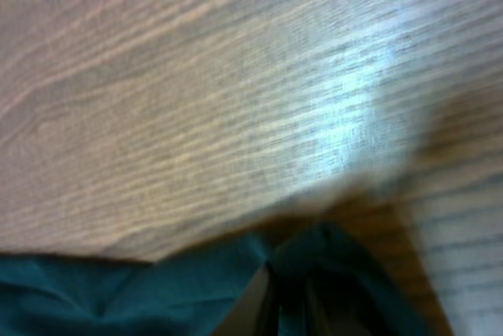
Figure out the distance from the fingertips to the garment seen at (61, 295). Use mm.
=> 205 millimetres
